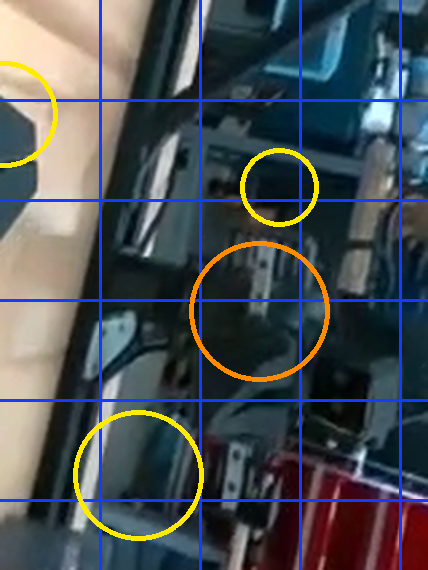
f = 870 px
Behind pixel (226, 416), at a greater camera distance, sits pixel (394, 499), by 3677 millimeters.
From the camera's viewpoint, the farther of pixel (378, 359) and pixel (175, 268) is pixel (175, 268).
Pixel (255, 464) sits 576 millimeters from the camera.
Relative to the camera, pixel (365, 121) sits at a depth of 2779 millimeters.
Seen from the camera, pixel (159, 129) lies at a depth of 754 millimeters.
